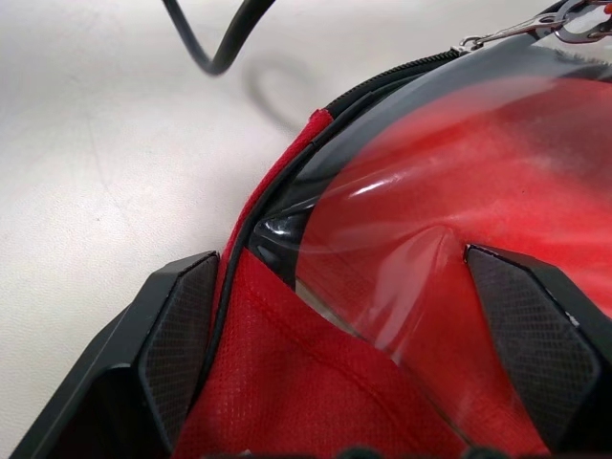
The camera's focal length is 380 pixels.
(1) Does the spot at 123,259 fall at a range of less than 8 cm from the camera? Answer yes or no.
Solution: no
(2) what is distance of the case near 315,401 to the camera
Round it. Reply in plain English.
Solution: The case near 315,401 appears at a camera distance of 8 cm.
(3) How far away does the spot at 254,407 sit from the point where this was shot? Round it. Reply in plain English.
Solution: The camera sees the spot at 254,407 at a depth of 8 cm.
